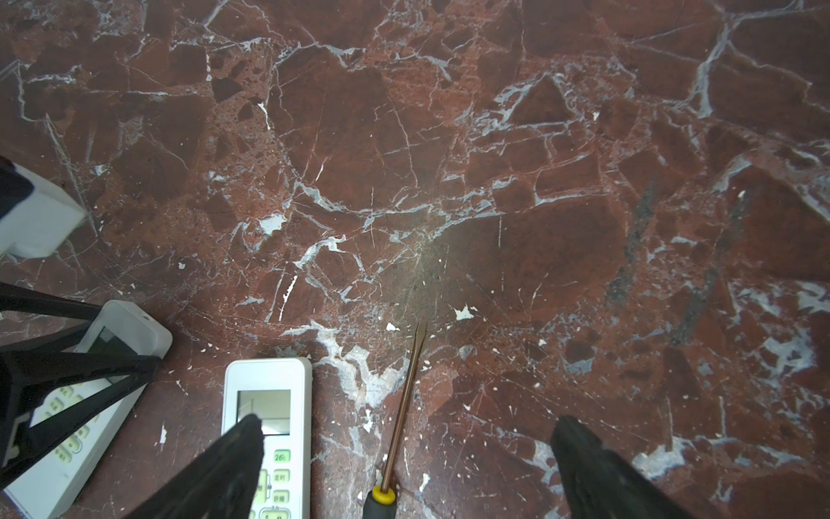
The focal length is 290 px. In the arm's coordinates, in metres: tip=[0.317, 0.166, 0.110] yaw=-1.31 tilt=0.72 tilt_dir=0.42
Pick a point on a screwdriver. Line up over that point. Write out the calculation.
Screwdriver: at (404, 395)
Spot straight below the gripper: (422, 382)
Error right in the picture ≈ -0.011 m
Error up in the picture ≈ -0.007 m
Picture right, in the arm's axes = (cos(yaw), sin(yaw)) = (cos(-1.31), sin(-1.31)) = (0.258, -0.966)
Picture up, in the arm's axes = (-sin(yaw), cos(yaw)) = (0.966, 0.258)
Move = error right * picture right + error up * picture up = -0.011 * (0.258, -0.966) + (-0.007) * (0.966, 0.258) = (-0.010, 0.009) m
Goal = tip + move = (0.317, 0.166) + (-0.010, 0.009) = (0.307, 0.175) m
Distance to move = sqrt((-0.010)^2 + 0.009^2) = 0.013 m
Lined up to begin with (within 0.02 m)? 0.013 < 0.02, so yes
